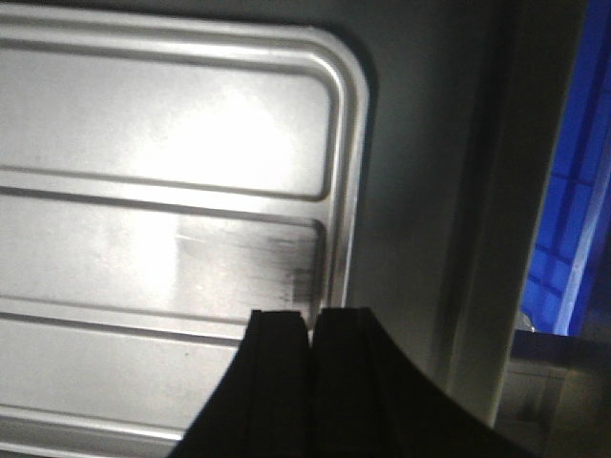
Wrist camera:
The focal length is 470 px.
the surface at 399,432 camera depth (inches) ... 2.8
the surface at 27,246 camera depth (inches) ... 6.5
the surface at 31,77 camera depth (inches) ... 6.1
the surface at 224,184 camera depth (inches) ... 6.2
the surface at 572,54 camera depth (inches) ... 5.1
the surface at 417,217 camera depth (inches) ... 6.5
